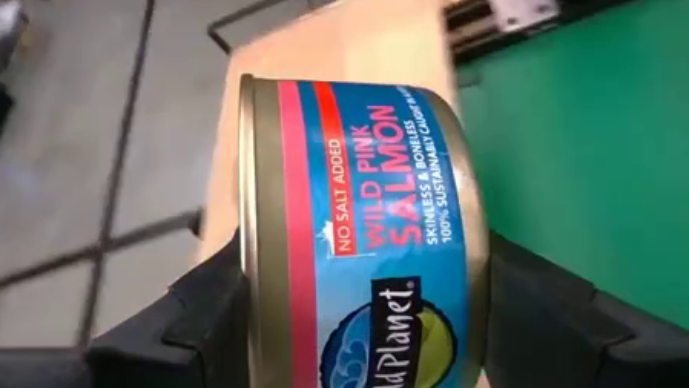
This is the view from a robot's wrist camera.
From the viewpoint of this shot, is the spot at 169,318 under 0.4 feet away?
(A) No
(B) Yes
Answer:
B
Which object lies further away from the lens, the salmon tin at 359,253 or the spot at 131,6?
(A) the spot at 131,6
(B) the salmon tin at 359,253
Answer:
A
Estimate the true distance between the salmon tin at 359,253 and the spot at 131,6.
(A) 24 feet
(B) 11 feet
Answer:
B
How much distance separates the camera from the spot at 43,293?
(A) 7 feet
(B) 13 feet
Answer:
A
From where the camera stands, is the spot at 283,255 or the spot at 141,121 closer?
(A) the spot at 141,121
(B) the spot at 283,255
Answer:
B
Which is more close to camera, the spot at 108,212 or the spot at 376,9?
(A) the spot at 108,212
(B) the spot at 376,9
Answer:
B
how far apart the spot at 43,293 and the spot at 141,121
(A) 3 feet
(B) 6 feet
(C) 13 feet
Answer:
A
